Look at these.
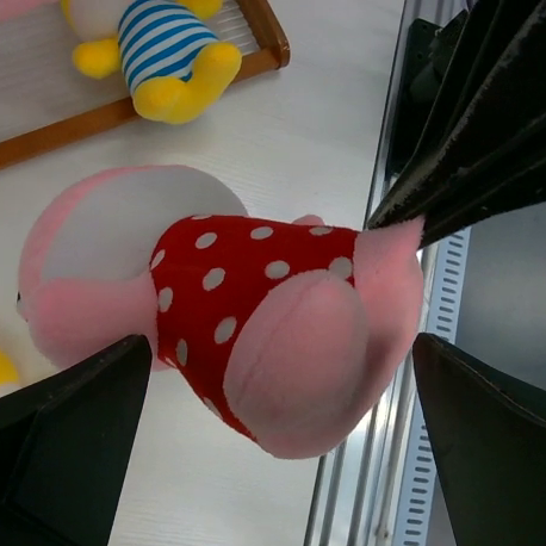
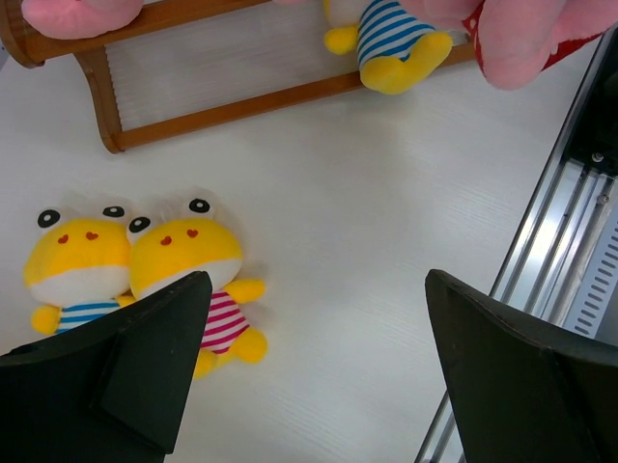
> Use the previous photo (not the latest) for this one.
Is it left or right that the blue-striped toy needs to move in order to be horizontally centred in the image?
right
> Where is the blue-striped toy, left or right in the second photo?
left
